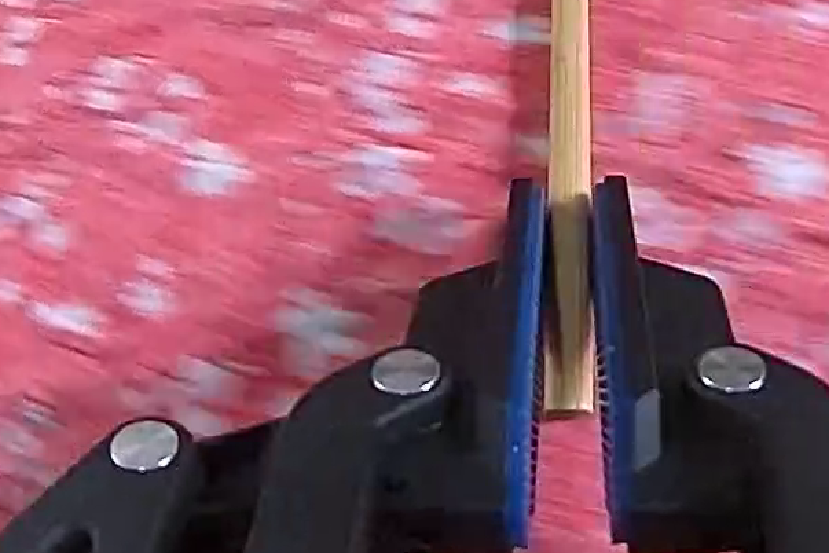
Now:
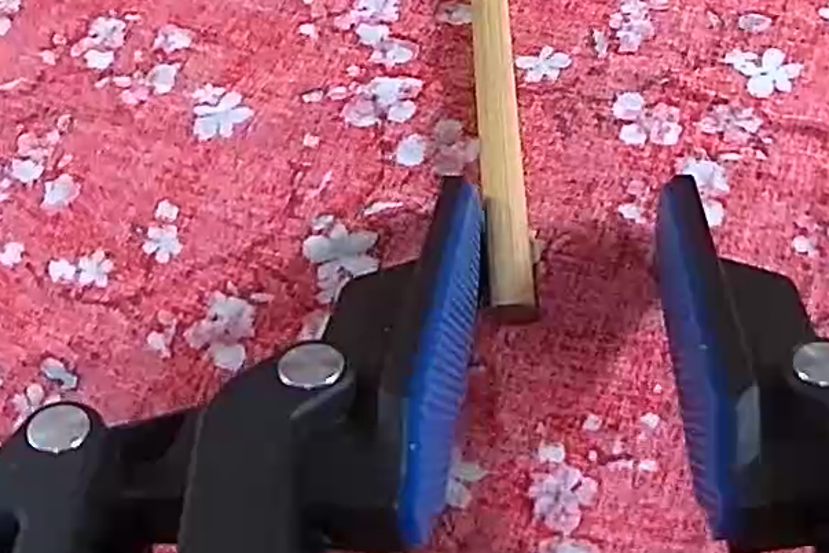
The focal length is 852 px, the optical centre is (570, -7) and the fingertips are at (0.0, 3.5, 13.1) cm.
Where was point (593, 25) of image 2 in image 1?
[610, 107]
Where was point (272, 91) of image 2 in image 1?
[267, 151]
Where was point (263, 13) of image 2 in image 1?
[263, 65]
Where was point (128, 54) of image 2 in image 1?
[129, 97]
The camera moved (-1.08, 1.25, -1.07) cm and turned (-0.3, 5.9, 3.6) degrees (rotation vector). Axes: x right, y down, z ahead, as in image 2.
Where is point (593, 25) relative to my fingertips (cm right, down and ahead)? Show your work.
Match in image 1: (610, 107)
Lens distortion: small
Corrected for the turn = (610, 107) rotated by (0.3, -5.9, -3.6) degrees = (529, 102)
Shift in y = 102 - 25 = 77 px
Pixels from centre = 102 - (-7) = 109 px
Depth = (focal length * move down - pixels from centre * move ahead) / shift = (852 * 1.25 - 109 * (-1.07)) / 77 = (1065 - (-116.63)) / 77 = 1181.63 / 77 = 15.3 cm
Right of the camera = (x - centre x) * depth / focal length = (593 - 570) * 15.3 / 852 = 0.4 cm
Down from the camera = (y - centre y) * depth / focal length = (25 - (-7)) * 15.3 / 852 = 0.6 cm
Offset = (right, down, depth) - fingertips = (0.4, 0.6, 15.3) - (0.0, 3.5, 13.1) = (0.4, -2.9, 2.2) cm
Between the fingers? no
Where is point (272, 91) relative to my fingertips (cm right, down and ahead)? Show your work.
Match in image 1: (267, 151)
Lens distortion: large, but it mostly cancels out here
Corrected for the turn = (267, 151) rotated by (0.3, -5.9, -3.6) degrees = (176, 175)
Shift in x = 176 - 272 = -96 px
Pixels from centre = 176 - 570 = -394 px
Depth = (focal length * move right - pixels from centre * move ahead) / shift = (852 * (-1.08) - (-394) * (-1.07)) / (-96) = (-920.16 - 421.58) / (-96) = -1341.74 / (-96) = 14.0 cm
Right of the camera: about -5.1 cm
Down from the camera: about 1.7 cm
Offset = (right, down, depth) - fingertips = (-5.1, 1.7, 14.0) - (0.0, 3.5, 13.1) = (-5.1, -1.8, 0.9) cm
Between the fingers? no
